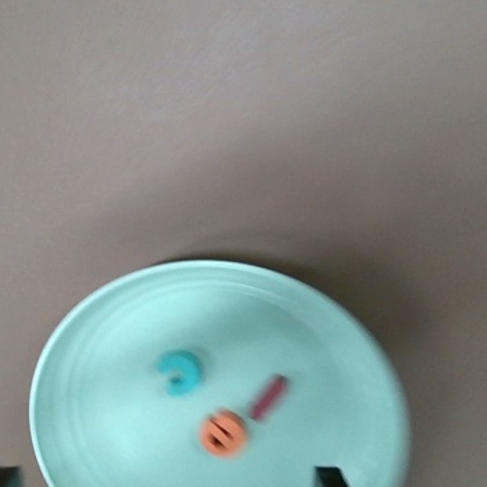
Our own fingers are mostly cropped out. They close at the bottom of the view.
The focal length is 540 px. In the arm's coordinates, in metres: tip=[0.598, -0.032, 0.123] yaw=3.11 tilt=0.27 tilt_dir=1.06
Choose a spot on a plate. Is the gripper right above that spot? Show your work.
Plate: pixel (101, 482)
Where the gripper would land: (213, 321)
Gap right in the picture ≈ -0.066 m
Gap up in the picture ≈ -0.100 m
Picture right, in the arm's axes = (cos(yaw), sin(yaw)) = (cos(3.11), sin(3.11)) = (-1.000, 0.032)
Picture up, in the arm's axes = (-sin(yaw), cos(yaw)) = (-0.032, -1.000)
Move = gap right × picture right + gap up × picture up = -0.066 × (-1.000, 0.032) + (-0.100) × (-0.032, -1.000) = (0.069, 0.098) m
Goal = tip + move = (0.598, -0.032) + (0.069, 0.098) = (0.667, 0.066) m
Distance to move = √(0.069² + 0.098²) = 0.120 m
Lined up (within 0.02 m)? 0.120 ≥ 0.02, so no
